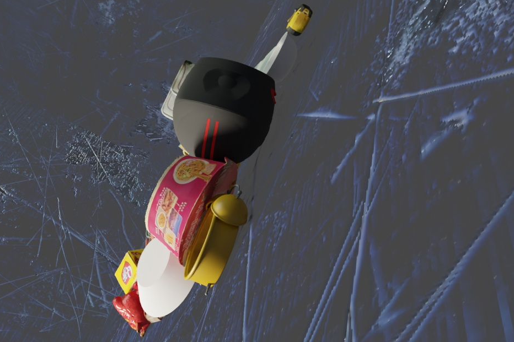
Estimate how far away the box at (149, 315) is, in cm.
95.0
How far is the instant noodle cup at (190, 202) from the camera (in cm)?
79.2
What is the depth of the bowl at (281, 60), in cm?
97.2
